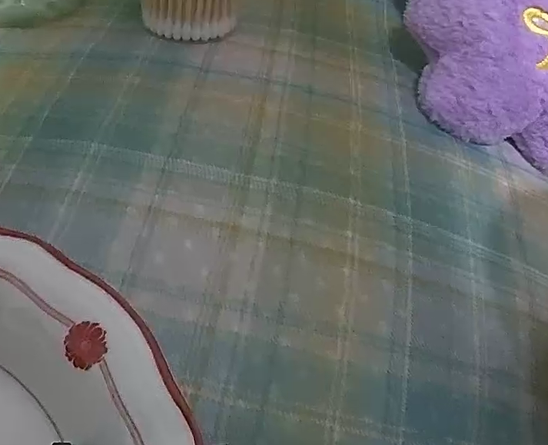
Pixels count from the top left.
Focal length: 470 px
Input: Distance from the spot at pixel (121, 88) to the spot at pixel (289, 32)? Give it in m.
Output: Approximately 0.111 m.
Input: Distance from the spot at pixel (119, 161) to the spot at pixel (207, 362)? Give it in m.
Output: Approximately 0.091 m.
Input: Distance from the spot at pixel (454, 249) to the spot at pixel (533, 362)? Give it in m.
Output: Approximately 0.057 m.
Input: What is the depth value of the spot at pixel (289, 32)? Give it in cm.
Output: It's about 27.1 cm away.
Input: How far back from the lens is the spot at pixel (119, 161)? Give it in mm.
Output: 185 mm from the camera.
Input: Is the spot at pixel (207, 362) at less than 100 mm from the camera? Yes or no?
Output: no
